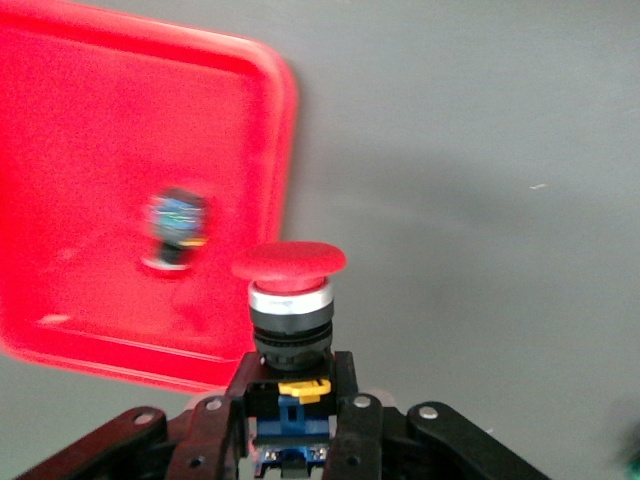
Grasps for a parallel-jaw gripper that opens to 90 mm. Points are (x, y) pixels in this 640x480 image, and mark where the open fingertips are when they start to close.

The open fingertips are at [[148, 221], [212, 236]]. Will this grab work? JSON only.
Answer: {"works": true}

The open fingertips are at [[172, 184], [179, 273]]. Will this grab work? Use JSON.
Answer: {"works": true}

